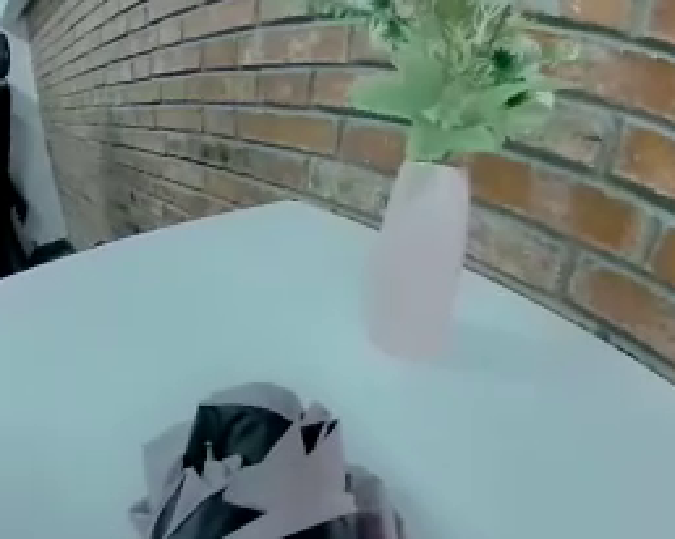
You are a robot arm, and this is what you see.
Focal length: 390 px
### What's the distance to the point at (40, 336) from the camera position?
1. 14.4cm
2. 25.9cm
2

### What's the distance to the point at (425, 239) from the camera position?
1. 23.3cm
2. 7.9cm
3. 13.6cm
1

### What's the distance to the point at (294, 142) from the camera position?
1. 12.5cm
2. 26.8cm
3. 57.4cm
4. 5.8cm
3

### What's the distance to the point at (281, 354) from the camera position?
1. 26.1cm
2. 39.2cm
1

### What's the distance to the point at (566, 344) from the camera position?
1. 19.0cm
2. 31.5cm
2

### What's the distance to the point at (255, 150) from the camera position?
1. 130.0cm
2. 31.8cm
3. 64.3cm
3

